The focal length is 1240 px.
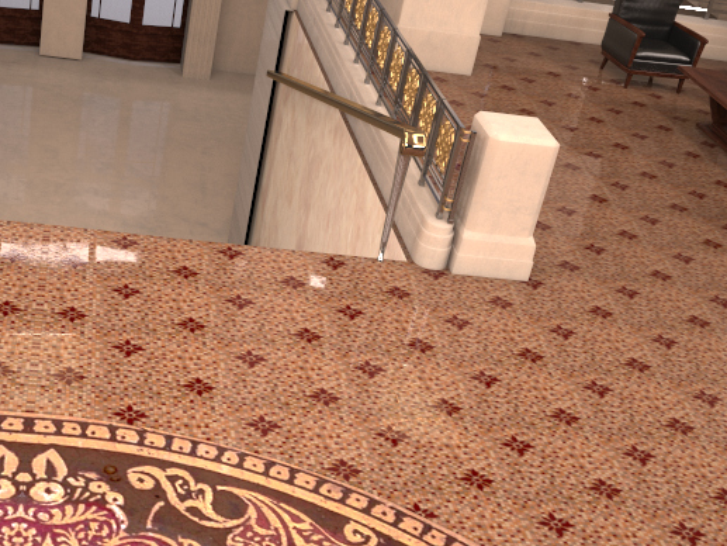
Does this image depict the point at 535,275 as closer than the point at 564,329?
No

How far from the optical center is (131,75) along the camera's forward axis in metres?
18.0

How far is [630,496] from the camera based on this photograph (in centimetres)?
533

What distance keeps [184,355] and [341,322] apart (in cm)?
92

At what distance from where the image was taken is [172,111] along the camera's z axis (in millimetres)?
16938

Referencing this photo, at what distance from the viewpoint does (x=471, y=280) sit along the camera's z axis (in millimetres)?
6916

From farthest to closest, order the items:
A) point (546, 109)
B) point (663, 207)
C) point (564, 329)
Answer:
1. point (546, 109)
2. point (663, 207)
3. point (564, 329)

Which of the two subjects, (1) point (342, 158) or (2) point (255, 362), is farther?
(1) point (342, 158)

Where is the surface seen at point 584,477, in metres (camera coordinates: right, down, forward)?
(0.94, 0.88, 5.38)

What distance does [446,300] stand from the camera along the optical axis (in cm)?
664

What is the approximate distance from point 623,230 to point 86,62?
39.0 feet

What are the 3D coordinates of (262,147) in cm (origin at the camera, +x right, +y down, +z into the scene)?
(-105, -130, 1288)

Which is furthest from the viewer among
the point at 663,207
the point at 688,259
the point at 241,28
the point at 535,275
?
the point at 241,28

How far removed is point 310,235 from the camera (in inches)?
377

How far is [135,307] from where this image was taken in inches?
232

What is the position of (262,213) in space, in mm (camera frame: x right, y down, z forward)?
(-965, -566, 11791)

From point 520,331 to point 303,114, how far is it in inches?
171

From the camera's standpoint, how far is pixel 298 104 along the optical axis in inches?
415

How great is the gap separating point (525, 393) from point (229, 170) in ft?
32.9

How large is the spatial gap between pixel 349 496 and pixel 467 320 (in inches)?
70.5

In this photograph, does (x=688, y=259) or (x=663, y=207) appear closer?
(x=688, y=259)

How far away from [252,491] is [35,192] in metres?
9.76

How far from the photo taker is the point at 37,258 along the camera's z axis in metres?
6.13
